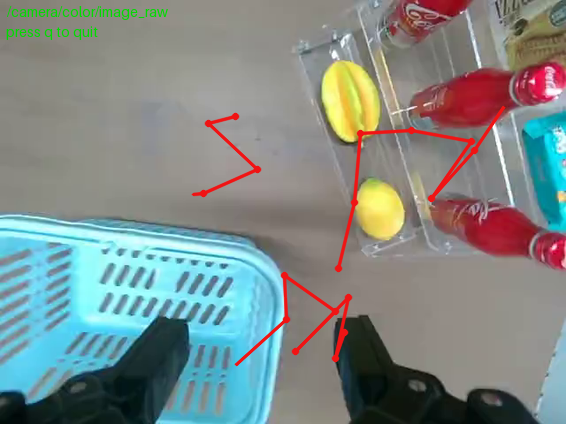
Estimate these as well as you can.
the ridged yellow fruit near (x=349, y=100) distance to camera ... 16.7 inches
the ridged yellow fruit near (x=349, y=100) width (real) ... 2.8 inches
